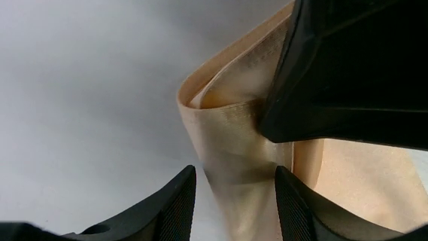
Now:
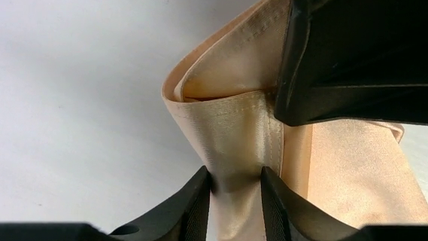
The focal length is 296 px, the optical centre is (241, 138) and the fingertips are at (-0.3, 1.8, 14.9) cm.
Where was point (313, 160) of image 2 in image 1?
[324, 165]
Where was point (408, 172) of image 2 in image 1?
[414, 176]
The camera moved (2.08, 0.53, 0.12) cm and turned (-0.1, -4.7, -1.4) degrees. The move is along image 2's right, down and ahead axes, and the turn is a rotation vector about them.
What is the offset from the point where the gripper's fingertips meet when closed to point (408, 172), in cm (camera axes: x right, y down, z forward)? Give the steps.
In image 1: (414, 176)
Lens distortion: small
Without the rotation = (414, 176) rotated by (0.1, 4.7, 1.4) degrees = (447, 182)
Parallax in x = 447 − 408 = 39 px
Pixels from centre = 447 − 241 = 206 px
Depth = (focal length × move right − pixels from centre × move ahead) ÷ parallax = (296 × 2.08 − 206 × 0.12) ÷ 39 = (615.68 − 24.72) ÷ 39 = 590.96 ÷ 39 = 15.2 cm
Right of the camera = (x − centre x) × depth ÷ focal length = (408 − 241) × 15.2 ÷ 296 = 8.6 cm
Down from the camera = (y − centre y) × depth ÷ focal length = (172 − 138) × 15.2 ÷ 296 = 1.7 cm
From the fingertips = (right, down, depth) − fingertips = (8.6, 1.7, 15.2) − (-0.3, 1.8, 14.9) = (8.9, -0.1, 0.3) cm
Between the fingers? no
